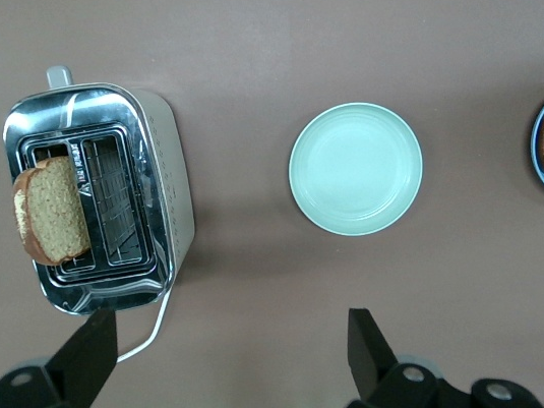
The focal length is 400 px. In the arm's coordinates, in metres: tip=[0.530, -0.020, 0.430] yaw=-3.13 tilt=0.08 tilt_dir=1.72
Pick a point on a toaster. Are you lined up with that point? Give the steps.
Toaster: pixel (104, 199)
Spot straight below the gripper: (248, 160)
Gap right in the picture ≈ -0.155 m
Gap up in the picture ≈ -0.013 m
Picture right, in the arm's axes = (cos(yaw), sin(yaw)) = (cos(-3.13), sin(-3.13)) = (-1.000, -0.012)
Picture up, in the arm's axes = (-sin(yaw), cos(yaw)) = (0.012, -1.000)
Move = gap right × picture right + gap up × picture up = -0.155 × (-1.000, -0.012) + (-0.013) × (0.012, -1.000) = (0.155, 0.015) m
New position = tip + move = (0.530, -0.020) + (0.155, 0.015) = (0.685, -0.005) m
Length of the move = √(0.155² + 0.015²) = 0.156 m
Lined up (within 0.02 m)? 0.156 ≥ 0.02, so no
